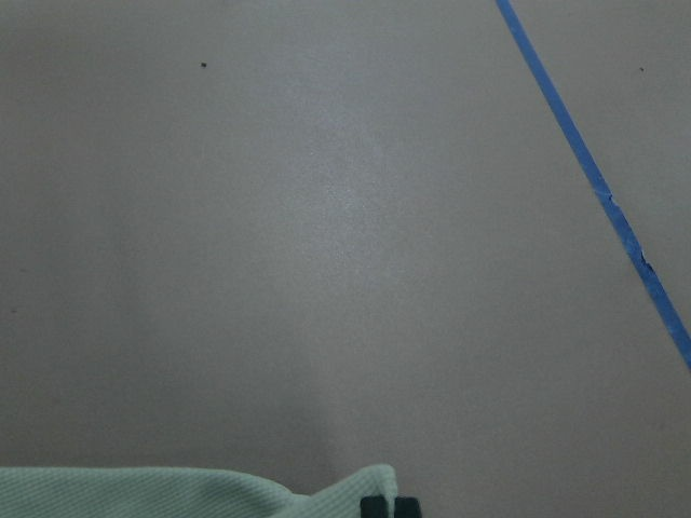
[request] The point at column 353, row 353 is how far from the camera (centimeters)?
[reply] approximately 24.6 centimeters
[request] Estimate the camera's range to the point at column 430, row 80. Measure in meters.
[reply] approximately 0.325 meters
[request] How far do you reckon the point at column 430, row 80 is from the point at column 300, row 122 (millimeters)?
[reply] approximately 92 millimeters
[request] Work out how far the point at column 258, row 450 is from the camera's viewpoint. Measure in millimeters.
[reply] approximately 224 millimeters
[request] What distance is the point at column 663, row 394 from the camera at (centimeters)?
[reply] approximately 25.3 centimeters
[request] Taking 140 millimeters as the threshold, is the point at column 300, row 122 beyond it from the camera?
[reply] yes
